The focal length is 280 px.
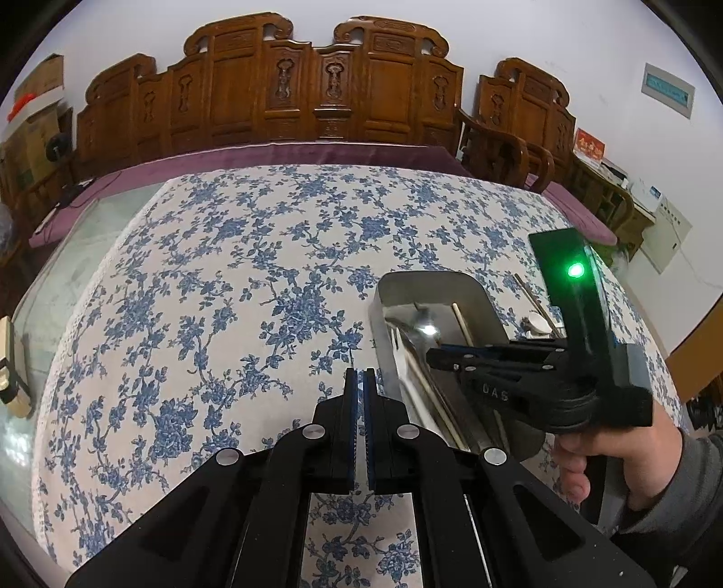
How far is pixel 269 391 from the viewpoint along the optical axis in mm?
244

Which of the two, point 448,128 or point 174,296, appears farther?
point 448,128

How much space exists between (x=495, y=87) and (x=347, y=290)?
1.425 meters

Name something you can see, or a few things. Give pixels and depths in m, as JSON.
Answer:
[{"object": "tabletop", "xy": [226, 272], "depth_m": 0.335}]

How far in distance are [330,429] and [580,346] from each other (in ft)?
0.408

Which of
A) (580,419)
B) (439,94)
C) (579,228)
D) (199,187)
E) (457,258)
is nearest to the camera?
(580,419)

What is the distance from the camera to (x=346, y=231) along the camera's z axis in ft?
1.365

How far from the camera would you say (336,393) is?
0.826 feet

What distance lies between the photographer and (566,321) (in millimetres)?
112

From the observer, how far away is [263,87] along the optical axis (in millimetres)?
878

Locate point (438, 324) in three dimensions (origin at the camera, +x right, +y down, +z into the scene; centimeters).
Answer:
(9.0, 2.0, 31.4)

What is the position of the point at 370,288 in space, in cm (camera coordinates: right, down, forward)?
(1.1, -2.4, 34.3)

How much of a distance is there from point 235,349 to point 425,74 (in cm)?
136.1

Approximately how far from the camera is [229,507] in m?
0.052

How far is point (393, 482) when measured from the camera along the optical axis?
0.067m

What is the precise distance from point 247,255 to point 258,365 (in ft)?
0.569

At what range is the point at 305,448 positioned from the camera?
7.4 centimetres

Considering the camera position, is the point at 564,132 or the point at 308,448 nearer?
the point at 308,448
